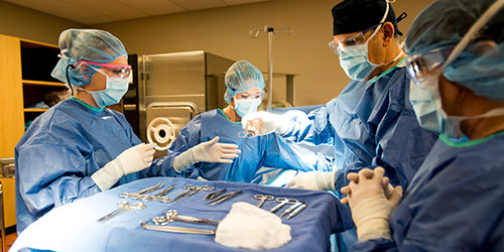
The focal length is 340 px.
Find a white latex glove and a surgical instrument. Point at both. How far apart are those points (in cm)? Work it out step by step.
White latex glove: at (371, 204), depth: about 89.7 cm
Surgical instrument: at (177, 229), depth: about 91.6 cm
Gap across the image: about 51.7 cm
Depth gap = 91.6 - 89.7 = 1.9 cm
Distance = sqrt(gap across the image^2 + depth gap^2) = sqrt(51.7^2 + 1.9^2) = 51.7 cm
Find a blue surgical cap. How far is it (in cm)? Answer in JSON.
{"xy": [87, 52], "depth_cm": 141.5}
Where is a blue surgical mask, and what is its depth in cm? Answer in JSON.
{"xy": [432, 111], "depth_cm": 81.7}
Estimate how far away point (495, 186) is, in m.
0.649
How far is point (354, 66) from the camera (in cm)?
136.7
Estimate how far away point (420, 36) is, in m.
0.798
